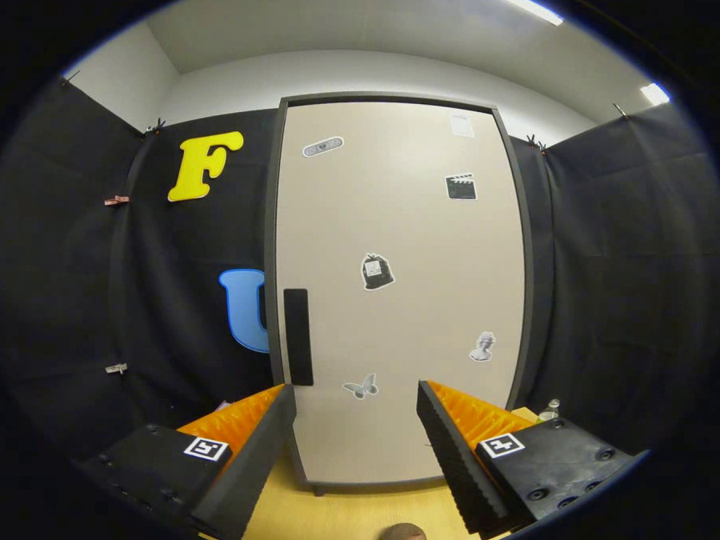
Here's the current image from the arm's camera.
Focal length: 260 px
Query: I'd like the distance from the camera to the shoe cabinet at (399, 297). [meters] No need to be exact. Reply in plain English.
Result: The shoe cabinet at (399, 297) appears at a camera distance of 0.35 meters.
Query: Less than 0.6 meters from the camera: is that where the spot at pixel (358, 278) is? Return a boolean.
Result: True
Query: From the camera, how far is the spot at pixel (337, 456) in meters? No need to be exact. Reply in plain English.
Result: Along the camera's viewing axis, the spot at pixel (337, 456) is 0.34 meters out.
Query: Which object, the spot at pixel (574, 306) or the spot at pixel (293, 125), has more distance to the camera? Reply in plain English.
Result: Ranking the spot at pixel (574, 306) and the spot at pixel (293, 125) by depth, the farther comes out as the spot at pixel (574, 306).
Query: Taking 0.3 meters as the threshold, is the spot at pixel (190, 348) beyond it from the camera? Return a boolean.
Result: True
Query: Estimate how far the shoe cabinet at (399, 297) lies from the spot at pixel (293, 125) in the physical scene. [meters] No need to be exact. Reply in plain English.
Result: The real-world distance between the spot at pixel (293, 125) and the shoe cabinet at (399, 297) is approximately 0.35 meters.
Query: Is the spot at pixel (318, 421) at less than 0.2 meters from the camera? Return a boolean.
Result: False
